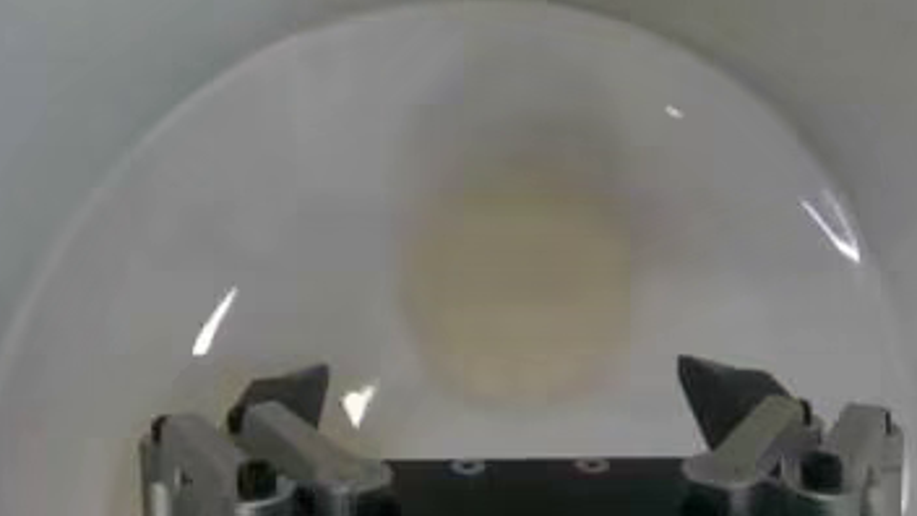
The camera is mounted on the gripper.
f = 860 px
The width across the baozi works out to eight centimetres.
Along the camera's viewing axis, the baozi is thirty centimetres out.
